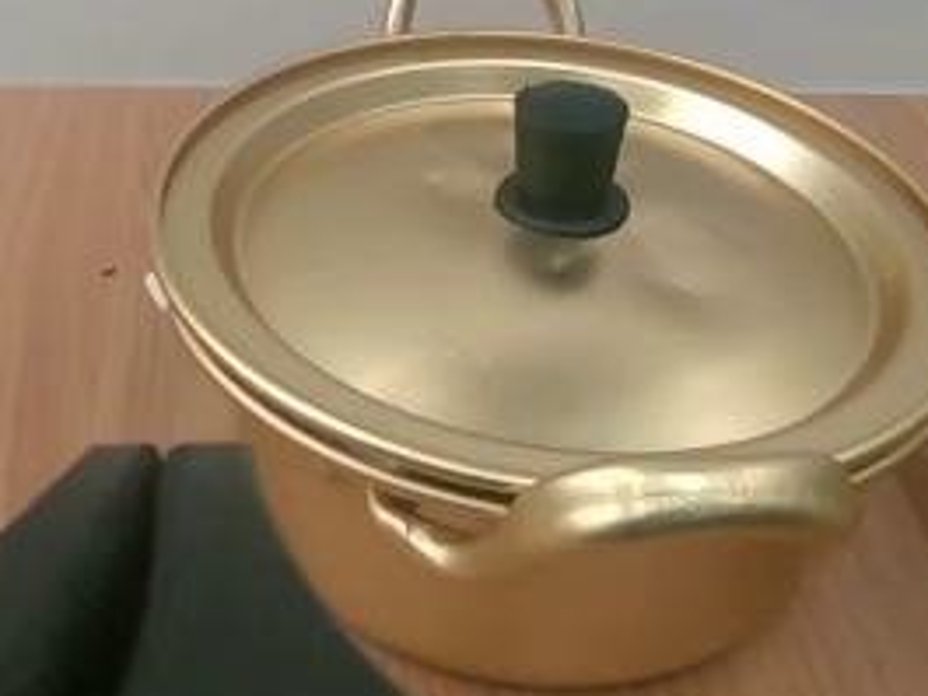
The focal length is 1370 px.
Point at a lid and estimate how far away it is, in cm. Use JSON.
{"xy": [506, 260], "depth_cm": 27.5}
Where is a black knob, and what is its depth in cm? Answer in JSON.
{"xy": [569, 127], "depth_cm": 27.1}
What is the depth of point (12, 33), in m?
0.483
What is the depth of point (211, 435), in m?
0.339
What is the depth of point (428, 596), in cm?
25.5
